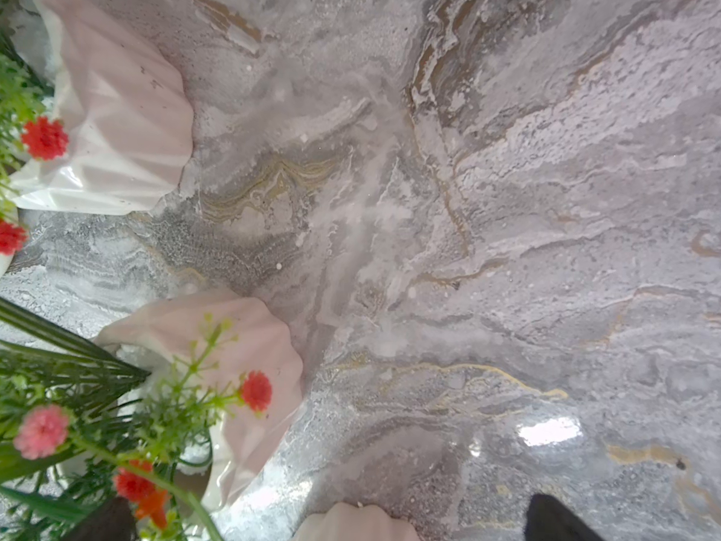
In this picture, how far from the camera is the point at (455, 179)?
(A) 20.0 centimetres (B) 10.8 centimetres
A
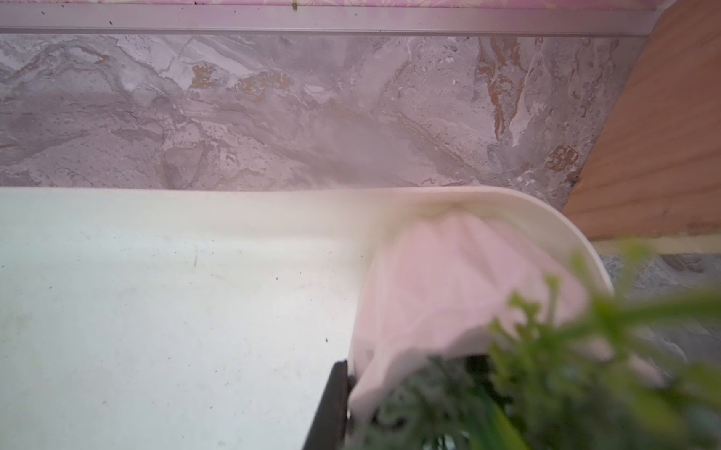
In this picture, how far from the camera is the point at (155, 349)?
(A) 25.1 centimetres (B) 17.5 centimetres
B
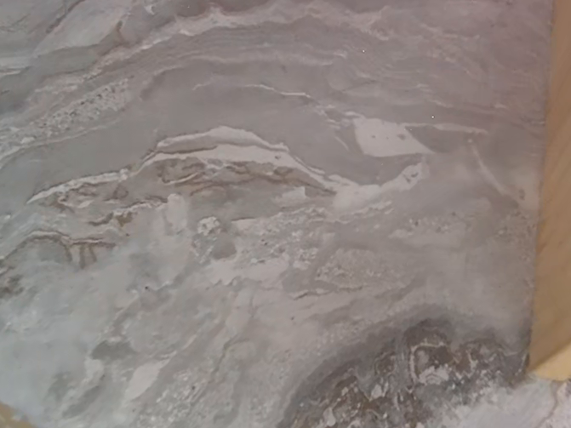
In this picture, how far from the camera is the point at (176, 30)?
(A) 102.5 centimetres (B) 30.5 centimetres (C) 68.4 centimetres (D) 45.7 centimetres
B
